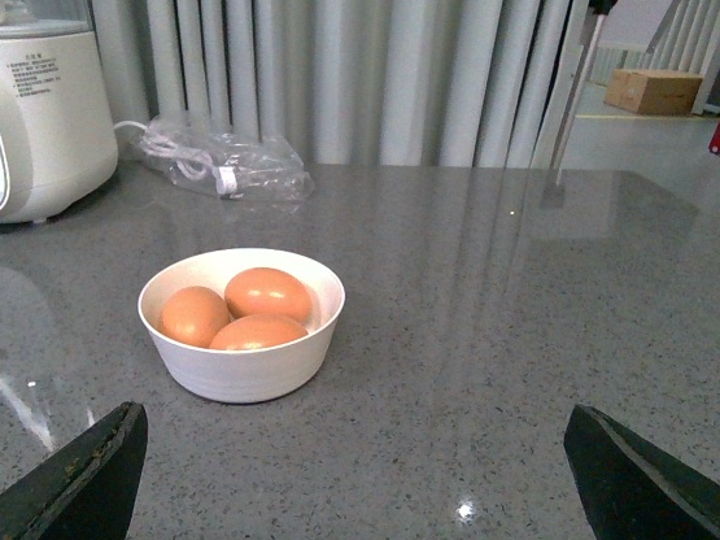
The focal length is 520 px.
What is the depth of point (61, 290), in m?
0.399
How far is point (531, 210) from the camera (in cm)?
55.9
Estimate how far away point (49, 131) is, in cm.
46.3
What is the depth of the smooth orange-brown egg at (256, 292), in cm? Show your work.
True size ≈ 5.4 cm
Opposite edges: (225, 289), (309, 298)
Apparent size = √((309 - 225)² + (298 - 289)²) = 84 px
Distance from the camera = focal length × true size / apparent size = 520 × 5.4 / 84 = 33.4 cm
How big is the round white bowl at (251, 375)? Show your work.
True size ≈ 10.6 cm
Opposite edges: (145, 325), (334, 325)
Apparent size = 334 - 145 = 189 px
